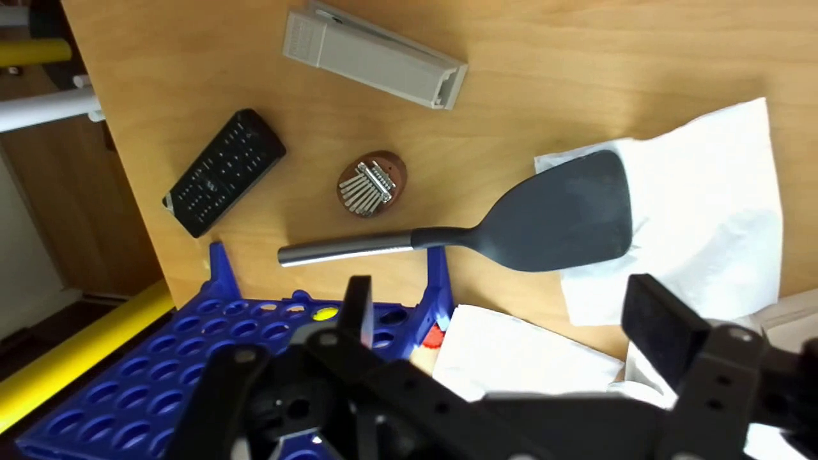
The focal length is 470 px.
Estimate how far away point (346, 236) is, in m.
0.48
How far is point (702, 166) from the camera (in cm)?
33.8
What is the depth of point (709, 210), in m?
0.35
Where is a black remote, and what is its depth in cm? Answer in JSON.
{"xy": [245, 151], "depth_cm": 44.0}
